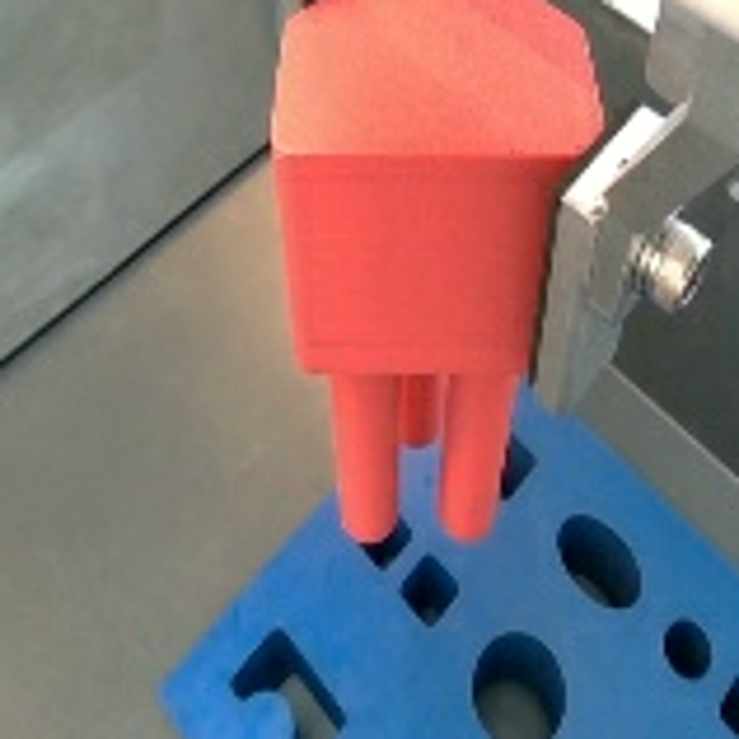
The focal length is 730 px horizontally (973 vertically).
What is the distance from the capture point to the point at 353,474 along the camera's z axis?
166mm

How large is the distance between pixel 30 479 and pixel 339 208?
40.4 centimetres

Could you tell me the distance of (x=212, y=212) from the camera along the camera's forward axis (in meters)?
0.558

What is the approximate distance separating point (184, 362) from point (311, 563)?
0.576 feet

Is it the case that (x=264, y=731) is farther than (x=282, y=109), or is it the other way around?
(x=264, y=731)

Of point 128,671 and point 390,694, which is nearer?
point 390,694

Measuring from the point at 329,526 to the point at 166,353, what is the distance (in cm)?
18.2

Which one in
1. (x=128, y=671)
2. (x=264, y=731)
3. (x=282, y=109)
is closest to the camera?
(x=282, y=109)

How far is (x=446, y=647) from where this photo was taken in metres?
0.341

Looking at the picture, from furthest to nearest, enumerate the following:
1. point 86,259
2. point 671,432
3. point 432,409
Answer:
1. point 86,259
2. point 671,432
3. point 432,409

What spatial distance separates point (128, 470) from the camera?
0.458 m

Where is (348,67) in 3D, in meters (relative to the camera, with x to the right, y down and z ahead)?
(-0.003, -0.037, 0.120)

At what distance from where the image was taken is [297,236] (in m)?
0.120

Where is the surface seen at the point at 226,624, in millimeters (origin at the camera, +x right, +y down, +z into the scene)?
(-69, 93, 355)

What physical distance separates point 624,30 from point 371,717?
0.266 m

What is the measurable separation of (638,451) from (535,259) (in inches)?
13.85

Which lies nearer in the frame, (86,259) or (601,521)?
(601,521)

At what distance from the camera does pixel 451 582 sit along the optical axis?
363 mm

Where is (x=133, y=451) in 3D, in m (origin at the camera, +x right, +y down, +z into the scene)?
(-0.147, 0.039, 0.463)

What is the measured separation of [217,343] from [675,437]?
0.301 m

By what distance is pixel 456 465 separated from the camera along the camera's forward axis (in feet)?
0.544

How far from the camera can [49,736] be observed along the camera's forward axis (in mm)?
385

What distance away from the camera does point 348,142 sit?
0.365 feet
